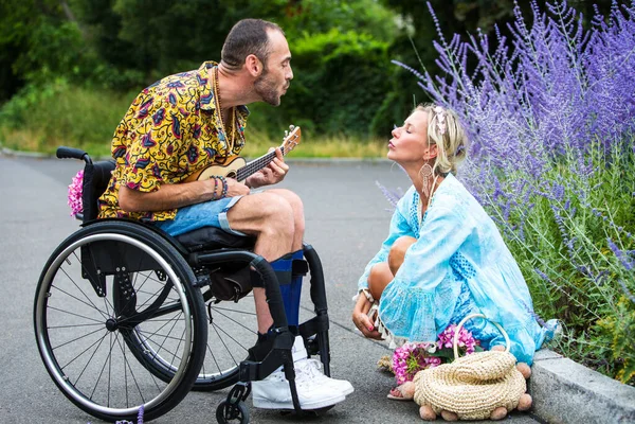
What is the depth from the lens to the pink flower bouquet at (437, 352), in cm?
374.2
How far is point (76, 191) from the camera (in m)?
3.89
